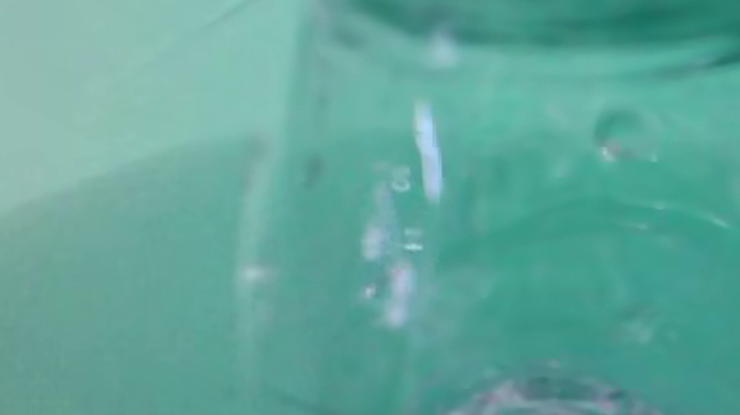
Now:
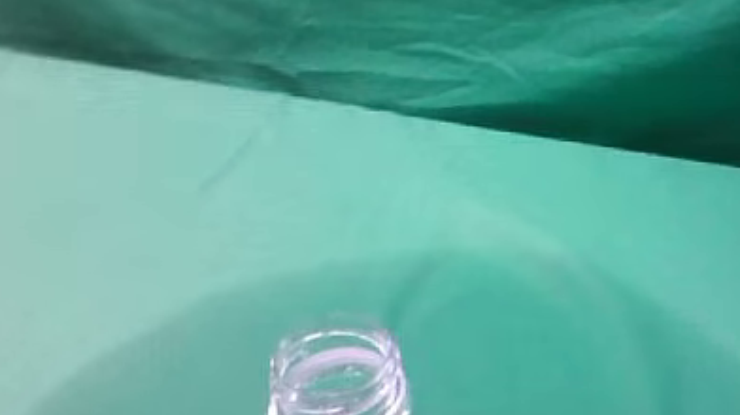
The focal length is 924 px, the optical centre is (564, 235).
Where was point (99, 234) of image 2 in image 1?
[78, 55]
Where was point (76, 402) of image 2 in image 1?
out of view
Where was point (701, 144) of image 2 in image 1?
out of view
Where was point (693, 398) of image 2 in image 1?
out of view
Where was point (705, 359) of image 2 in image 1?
out of view
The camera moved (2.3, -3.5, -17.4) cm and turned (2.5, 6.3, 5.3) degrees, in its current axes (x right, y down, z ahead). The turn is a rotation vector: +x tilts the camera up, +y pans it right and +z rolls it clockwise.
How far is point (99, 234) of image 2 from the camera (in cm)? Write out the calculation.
Same point in image 1: (78, 55)
Lens distortion: small
Corrected for the turn = (78, 55) rotated by (-2.5, -6.3, -5.3) degrees = (-70, 139)
Parallax in x = -70 - 99 = -169 px
Pixels from centre = -70 - 564 = -634 px
Depth = (focal length · move right - pixels from centre · move ahead) / parallax = (924 · 2.3 - (-634) · (-17.4)) / (-169) = (2125.2 - 11031.6) / (-169) = -8906.4 / (-169) = 52.7 cm
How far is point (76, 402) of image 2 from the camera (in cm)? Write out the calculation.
Same point in image 1: out of view, so can't triangulate
Depth ≈ 42.7 cm
